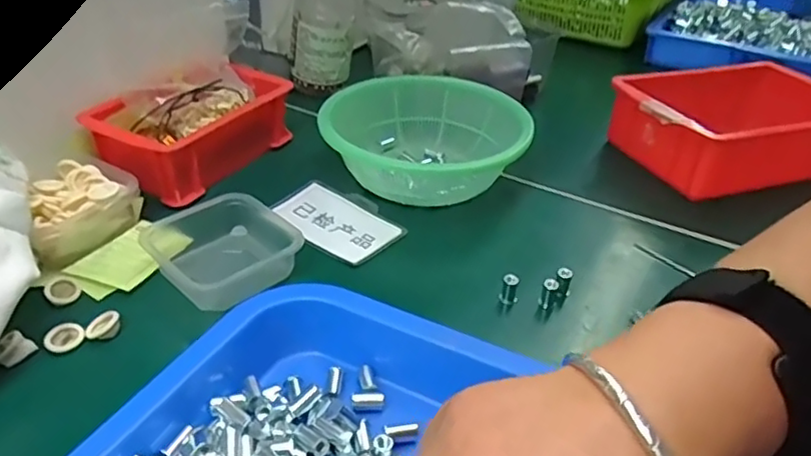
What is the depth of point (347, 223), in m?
0.459
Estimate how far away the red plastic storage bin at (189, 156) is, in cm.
50.6
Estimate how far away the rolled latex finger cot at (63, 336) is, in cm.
35.3
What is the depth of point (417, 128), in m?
0.487
